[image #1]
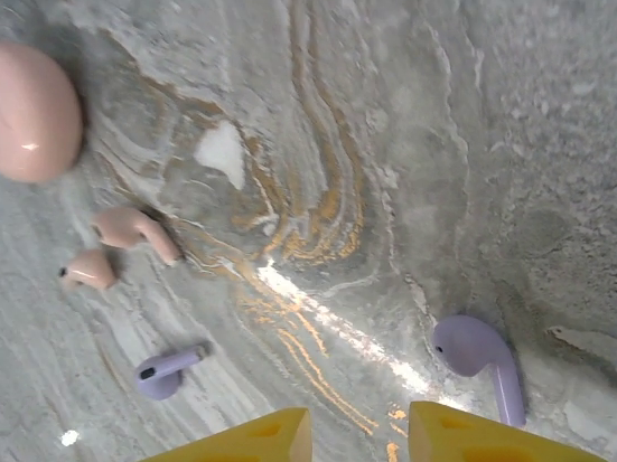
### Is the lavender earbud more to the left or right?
Left

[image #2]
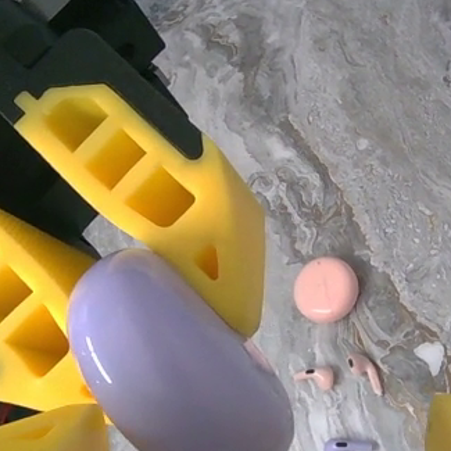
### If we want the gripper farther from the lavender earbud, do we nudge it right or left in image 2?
Left

